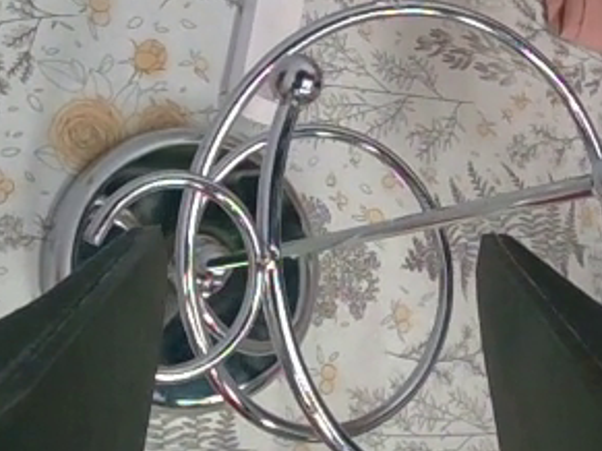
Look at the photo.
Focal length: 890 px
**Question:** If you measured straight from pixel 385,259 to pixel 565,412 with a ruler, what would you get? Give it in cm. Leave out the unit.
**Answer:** 44.5

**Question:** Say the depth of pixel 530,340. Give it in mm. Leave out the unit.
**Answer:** 110

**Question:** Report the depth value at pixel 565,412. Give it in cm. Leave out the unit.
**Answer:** 9.5

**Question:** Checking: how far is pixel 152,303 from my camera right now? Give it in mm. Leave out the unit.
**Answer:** 138

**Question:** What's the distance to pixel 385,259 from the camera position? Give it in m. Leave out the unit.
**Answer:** 0.539

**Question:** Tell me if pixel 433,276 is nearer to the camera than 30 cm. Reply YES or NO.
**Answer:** NO

